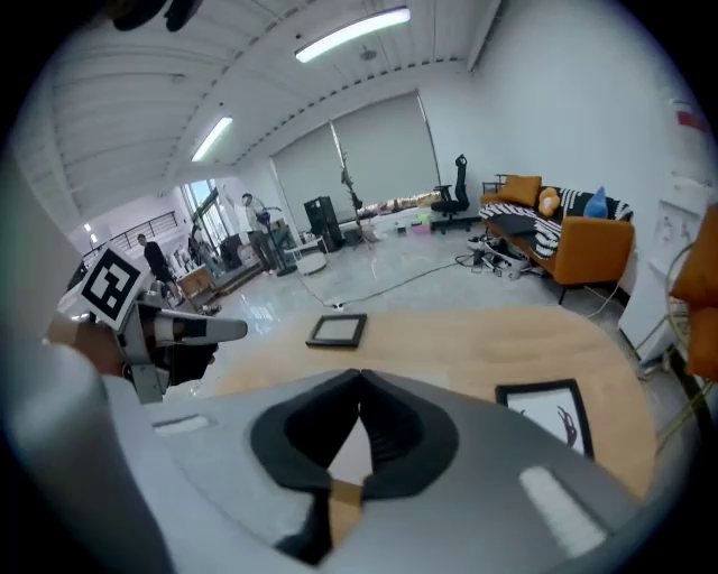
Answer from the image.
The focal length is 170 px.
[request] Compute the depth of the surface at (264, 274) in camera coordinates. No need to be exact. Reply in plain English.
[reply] About 3.9 m from the camera.
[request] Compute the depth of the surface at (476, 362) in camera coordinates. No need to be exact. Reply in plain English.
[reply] About 0.3 m from the camera.
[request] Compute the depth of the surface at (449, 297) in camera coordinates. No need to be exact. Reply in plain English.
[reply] About 1.3 m from the camera.
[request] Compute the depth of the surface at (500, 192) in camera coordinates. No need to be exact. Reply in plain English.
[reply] About 1.9 m from the camera.
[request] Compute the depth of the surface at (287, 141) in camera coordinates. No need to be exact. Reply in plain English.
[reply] About 3.2 m from the camera.
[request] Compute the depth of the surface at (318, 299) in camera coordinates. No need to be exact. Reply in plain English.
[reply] About 2.0 m from the camera.
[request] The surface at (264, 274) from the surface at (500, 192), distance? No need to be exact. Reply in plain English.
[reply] approx 5.1 m
